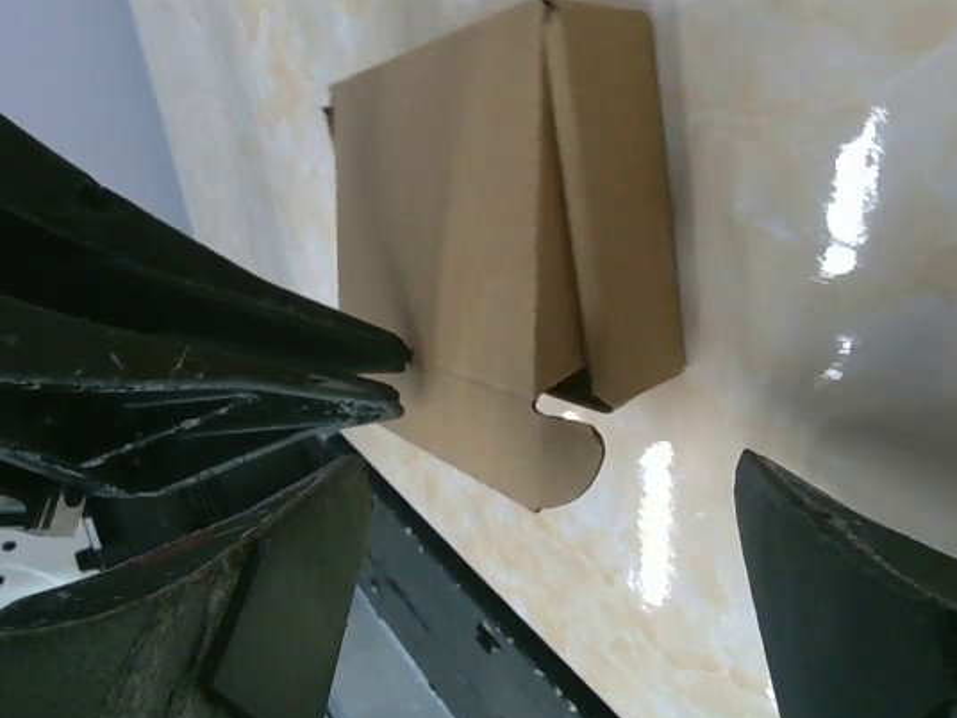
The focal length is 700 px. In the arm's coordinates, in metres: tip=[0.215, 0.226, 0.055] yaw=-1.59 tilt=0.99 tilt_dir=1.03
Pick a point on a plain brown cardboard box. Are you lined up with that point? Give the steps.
Plain brown cardboard box: at (506, 240)
Spot straight below the gripper: (553, 470)
Offset right in the image: about -0.027 m
Offset up in the image: about 0.043 m
Image right, in the arm's axes = (cos(yaw), sin(yaw)) = (cos(-1.59), sin(-1.59)) = (-0.019, -1.000)
Image up, in the arm's axes = (-sin(yaw), cos(yaw)) = (1.000, -0.019)
Move = offset right * image right + offset up * image up = -0.027 * (-0.019, -1.000) + 0.043 * (1.000, -0.019) = (0.044, 0.026) m
Target = tip + move = (0.215, 0.226) + (0.044, 0.026) = (0.259, 0.252) m
Distance to move = sqrt(0.044^2 + 0.026^2) = 0.051 m
Lined up (within 0.02 m)? 0.051 >= 0.02, so no
